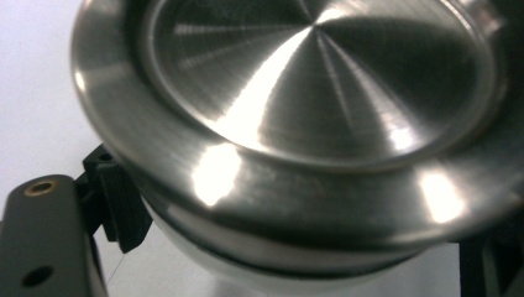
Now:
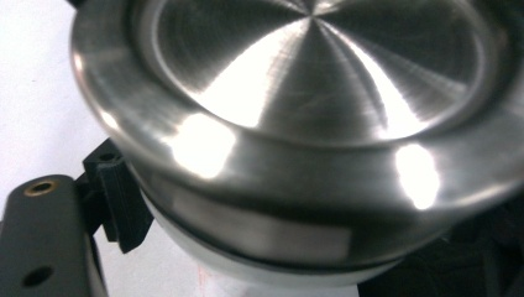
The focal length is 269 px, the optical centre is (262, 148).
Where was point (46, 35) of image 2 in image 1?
out of view
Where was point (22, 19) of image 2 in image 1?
out of view
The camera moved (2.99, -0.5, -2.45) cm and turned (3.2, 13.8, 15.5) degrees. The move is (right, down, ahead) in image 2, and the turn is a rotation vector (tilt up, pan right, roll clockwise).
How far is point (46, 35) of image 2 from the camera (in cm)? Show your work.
Same point in image 1: out of view, so can't triangulate
Depth: about 31.6 cm
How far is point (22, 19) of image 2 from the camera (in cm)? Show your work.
Same point in image 1: out of view, so can't triangulate
Depth: about 32.9 cm
